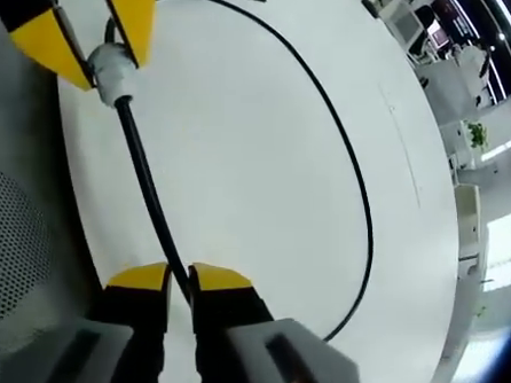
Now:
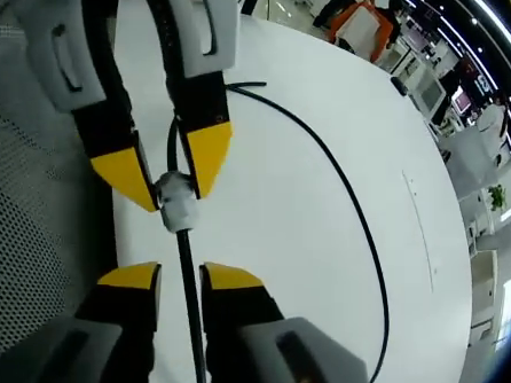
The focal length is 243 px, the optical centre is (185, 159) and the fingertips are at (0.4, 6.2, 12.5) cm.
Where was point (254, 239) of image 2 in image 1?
[222, 143]
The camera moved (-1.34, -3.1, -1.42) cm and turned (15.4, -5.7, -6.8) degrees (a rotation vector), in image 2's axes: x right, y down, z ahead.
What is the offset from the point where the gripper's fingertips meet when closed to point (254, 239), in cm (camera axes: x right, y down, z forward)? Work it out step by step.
Same point in image 1: (222, 143)
Lens distortion: too large to triangulate
Estimated depth ≈ 22.3 cm
Right of the camera ≈ 6.8 cm
Down from the camera ≈ 7.9 cm
Offset = (right, down, depth) − fingertips = (6.8, 7.9, 22.3) − (0.4, 6.2, 12.5) = (6.4, 1.7, 9.8) cm
Between the fingers? no
